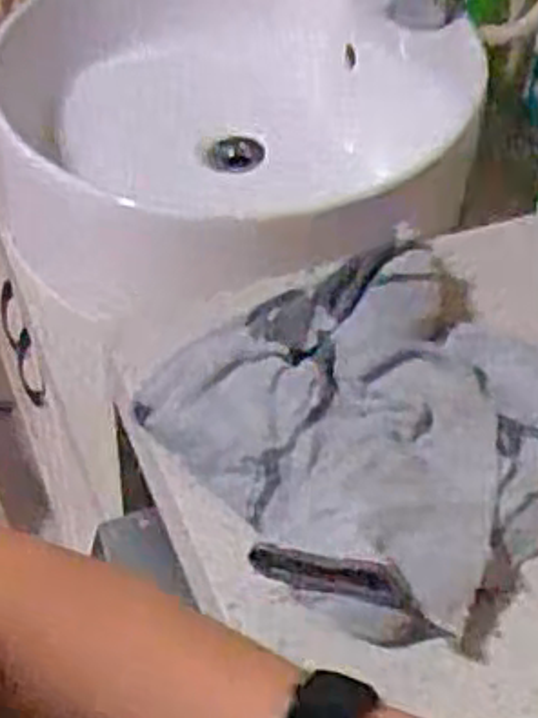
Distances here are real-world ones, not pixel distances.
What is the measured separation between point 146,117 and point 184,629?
2.982 feet

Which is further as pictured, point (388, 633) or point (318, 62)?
point (318, 62)

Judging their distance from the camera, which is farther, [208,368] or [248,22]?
[248,22]

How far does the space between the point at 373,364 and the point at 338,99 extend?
587mm

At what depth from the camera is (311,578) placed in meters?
0.490

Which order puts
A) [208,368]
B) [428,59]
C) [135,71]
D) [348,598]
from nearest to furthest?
[348,598] < [208,368] < [428,59] < [135,71]

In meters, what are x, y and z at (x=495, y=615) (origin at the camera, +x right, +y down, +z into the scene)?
(0.104, 0.119, 0.503)

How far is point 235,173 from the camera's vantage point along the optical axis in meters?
1.153

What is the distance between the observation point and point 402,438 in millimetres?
544

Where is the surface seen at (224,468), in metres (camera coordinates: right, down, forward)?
(-0.022, 0.055, 0.545)

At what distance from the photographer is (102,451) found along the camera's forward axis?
1260 millimetres

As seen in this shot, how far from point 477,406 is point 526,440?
0.030m

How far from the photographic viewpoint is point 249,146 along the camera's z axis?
3.769 ft

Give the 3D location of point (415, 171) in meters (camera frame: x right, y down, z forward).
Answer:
(0.148, -0.189, 1.152)

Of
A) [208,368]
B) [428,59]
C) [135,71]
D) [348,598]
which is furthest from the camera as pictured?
[135,71]

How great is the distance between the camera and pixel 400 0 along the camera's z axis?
1.095 m

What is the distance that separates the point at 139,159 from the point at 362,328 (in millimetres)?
668

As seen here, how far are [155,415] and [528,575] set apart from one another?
20.3 cm

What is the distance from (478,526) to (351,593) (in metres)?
0.075

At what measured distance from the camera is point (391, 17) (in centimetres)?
107.3

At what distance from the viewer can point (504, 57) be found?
1116 mm

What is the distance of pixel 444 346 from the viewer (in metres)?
0.592

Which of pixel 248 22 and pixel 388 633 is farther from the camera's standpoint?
pixel 248 22
